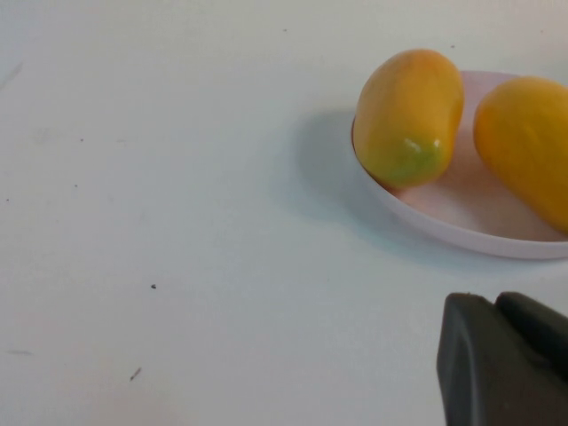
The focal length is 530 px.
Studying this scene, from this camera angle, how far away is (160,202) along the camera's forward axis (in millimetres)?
335

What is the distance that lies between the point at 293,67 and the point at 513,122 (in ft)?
0.72

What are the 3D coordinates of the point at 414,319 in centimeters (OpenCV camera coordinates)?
(6.6, 4.8, 26.3)

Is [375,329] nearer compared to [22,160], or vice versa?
[375,329]

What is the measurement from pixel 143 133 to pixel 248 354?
0.688ft

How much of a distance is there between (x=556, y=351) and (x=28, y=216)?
0.31 m

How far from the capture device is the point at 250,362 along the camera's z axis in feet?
0.81

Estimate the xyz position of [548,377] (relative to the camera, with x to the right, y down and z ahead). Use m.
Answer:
(0.038, 0.022, 0.076)

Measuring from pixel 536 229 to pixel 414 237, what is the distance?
6.8 cm

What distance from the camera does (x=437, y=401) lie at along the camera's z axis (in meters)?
0.23

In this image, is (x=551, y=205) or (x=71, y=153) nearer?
(x=551, y=205)

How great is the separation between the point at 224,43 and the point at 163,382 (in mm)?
354

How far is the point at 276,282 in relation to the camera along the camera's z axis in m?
0.28

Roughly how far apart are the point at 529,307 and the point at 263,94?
35.4cm

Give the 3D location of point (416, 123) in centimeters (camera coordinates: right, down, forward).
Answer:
(7.2, -5.1, 28.4)

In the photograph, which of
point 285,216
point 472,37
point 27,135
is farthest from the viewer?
point 472,37

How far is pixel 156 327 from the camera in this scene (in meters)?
0.26

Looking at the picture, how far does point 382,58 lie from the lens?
47.1 centimetres

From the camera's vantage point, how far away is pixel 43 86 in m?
0.45

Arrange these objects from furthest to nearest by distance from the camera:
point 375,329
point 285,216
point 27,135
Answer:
point 27,135, point 285,216, point 375,329

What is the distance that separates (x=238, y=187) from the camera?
344mm

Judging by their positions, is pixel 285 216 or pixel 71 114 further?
pixel 71 114

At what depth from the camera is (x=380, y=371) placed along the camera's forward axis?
24.3cm
